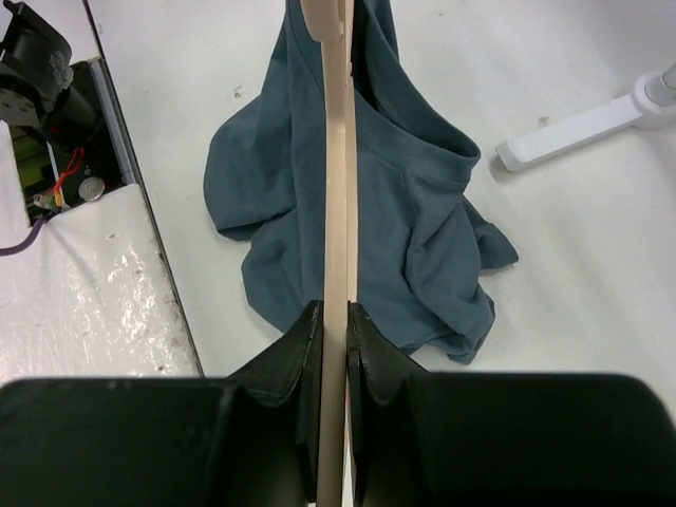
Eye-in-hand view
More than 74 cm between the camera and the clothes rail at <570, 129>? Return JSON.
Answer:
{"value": false}
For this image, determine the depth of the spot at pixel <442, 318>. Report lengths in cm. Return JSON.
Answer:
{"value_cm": 35}
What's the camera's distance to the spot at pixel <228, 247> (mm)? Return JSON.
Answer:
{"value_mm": 441}
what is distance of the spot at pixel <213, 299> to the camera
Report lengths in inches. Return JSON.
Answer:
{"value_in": 17}
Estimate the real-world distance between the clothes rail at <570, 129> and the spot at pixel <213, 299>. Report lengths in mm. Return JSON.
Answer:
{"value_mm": 414}
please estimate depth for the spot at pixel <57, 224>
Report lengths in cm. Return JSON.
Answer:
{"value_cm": 46}
